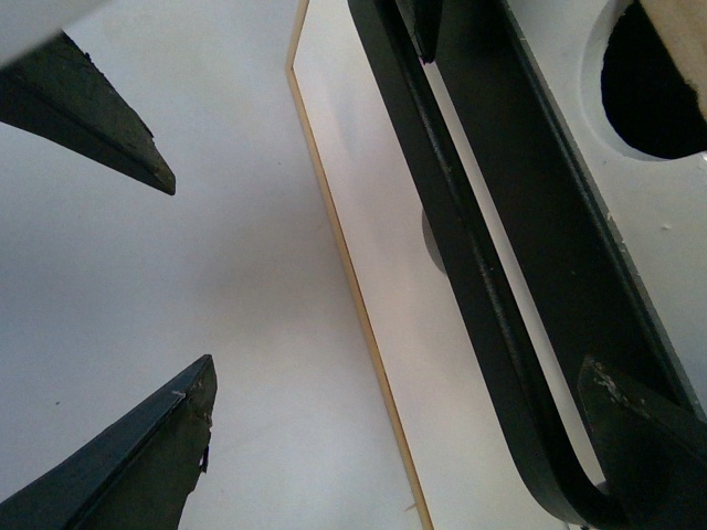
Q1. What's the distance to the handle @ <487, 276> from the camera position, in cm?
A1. About 9.3 cm

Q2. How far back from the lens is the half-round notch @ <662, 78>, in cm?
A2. About 8.8 cm

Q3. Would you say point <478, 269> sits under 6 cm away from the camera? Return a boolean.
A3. False

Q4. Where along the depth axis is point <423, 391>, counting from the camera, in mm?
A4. About 199 mm

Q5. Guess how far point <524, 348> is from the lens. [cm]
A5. About 9.0 cm

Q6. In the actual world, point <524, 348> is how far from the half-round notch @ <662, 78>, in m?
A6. About 0.061 m

